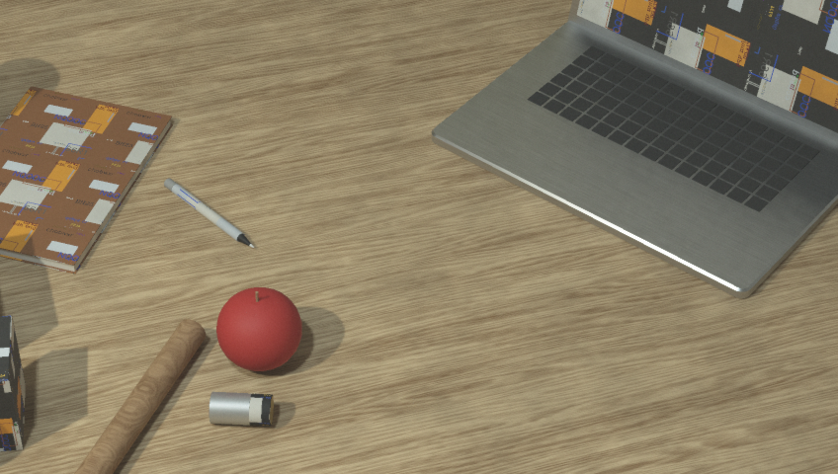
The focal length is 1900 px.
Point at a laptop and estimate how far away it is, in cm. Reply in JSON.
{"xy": [673, 127], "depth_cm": 183.4}
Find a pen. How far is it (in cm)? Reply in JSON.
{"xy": [207, 211], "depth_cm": 174.6}
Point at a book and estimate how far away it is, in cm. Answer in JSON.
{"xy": [68, 173], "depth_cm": 178.0}
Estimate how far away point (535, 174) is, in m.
1.783
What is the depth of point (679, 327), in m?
1.653
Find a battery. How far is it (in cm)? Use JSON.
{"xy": [241, 409], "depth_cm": 154.8}
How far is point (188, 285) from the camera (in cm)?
168.6
